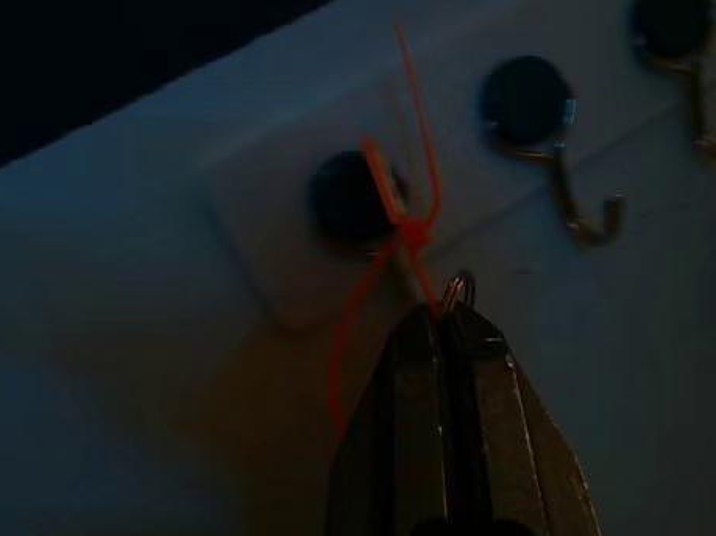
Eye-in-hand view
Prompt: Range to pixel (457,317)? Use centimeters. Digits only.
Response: 9.6

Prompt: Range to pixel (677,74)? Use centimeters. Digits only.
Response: 14.0

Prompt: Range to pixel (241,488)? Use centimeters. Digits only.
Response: 12.8

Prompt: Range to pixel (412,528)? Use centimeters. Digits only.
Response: 6.7

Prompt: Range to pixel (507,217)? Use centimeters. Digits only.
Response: 13.6

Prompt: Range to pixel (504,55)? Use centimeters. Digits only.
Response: 13.2

